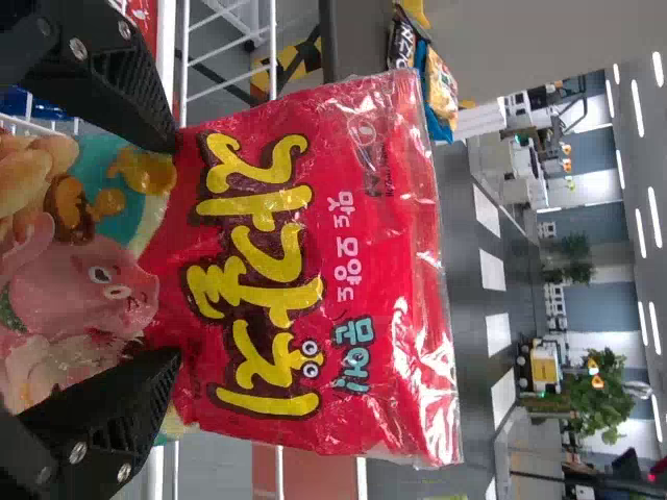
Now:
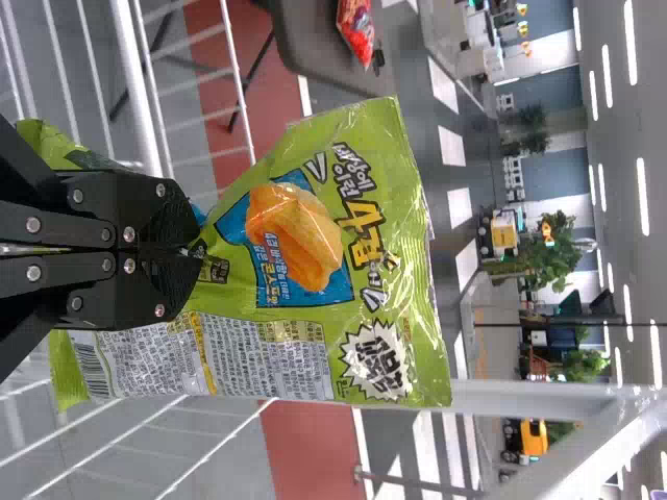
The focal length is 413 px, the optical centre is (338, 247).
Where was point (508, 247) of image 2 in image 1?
[549, 382]
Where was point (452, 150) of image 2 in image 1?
[493, 274]
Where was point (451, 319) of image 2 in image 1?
[484, 460]
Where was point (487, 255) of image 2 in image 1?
[526, 389]
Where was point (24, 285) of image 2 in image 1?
on the gripper
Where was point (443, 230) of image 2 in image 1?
[479, 356]
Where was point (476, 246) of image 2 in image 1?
[514, 377]
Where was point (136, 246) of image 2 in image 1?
moved
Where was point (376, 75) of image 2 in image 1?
hidden
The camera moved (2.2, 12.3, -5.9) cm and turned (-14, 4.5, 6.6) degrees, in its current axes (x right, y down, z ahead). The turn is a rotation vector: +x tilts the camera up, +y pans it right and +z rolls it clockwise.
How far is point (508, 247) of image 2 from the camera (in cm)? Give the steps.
In image 1: (549, 382)
Lens distortion: small
Corrected for the turn = (549, 382) rotated by (14, -4.5, -6.6) degrees = (510, 253)
Parallax in y = 253 - 247 = 6 px, too small to triangulate
Estimated depth ≈ 728.4 cm
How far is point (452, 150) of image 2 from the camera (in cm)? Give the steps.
In image 1: (493, 274)
Lens distortion: small
Corrected for the turn = (493, 274) rotated by (14, -4.5, -6.6) degrees = (456, 157)
Parallax in y = 157 - 150 = 7 px, too small to triangulate
Estimated depth ≈ 616.5 cm
